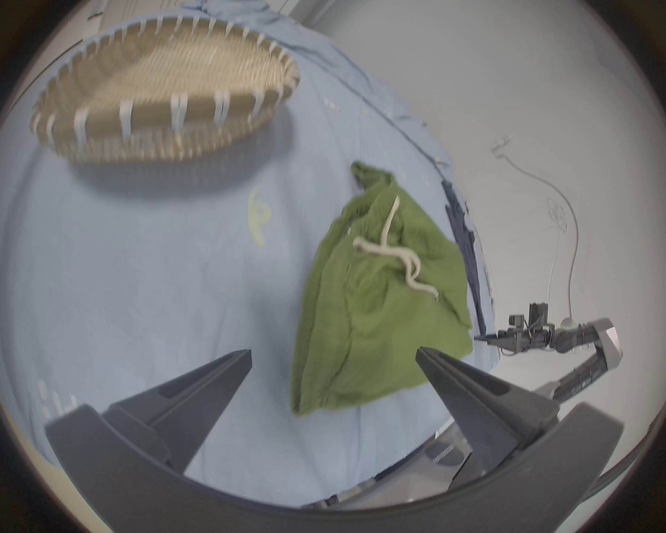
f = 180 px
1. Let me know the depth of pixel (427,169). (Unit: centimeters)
63.1
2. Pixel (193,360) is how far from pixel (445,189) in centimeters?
98.1
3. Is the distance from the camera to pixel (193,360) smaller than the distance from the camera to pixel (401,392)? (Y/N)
Y.
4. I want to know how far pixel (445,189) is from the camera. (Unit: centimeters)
72.5
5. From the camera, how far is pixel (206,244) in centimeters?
11.8
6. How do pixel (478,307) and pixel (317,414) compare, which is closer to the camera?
pixel (317,414)
